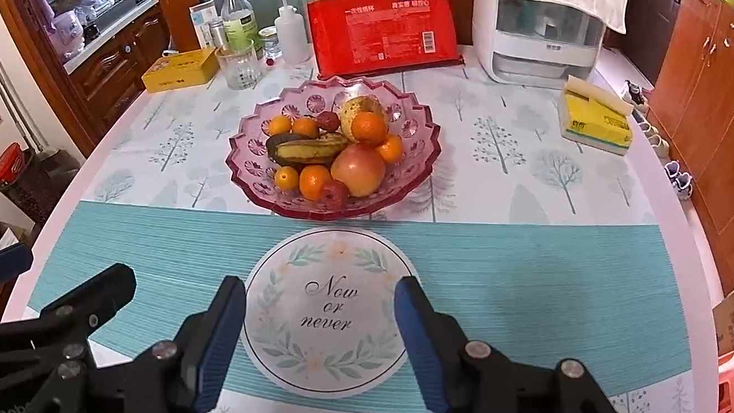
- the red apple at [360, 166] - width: 2.5 inches.
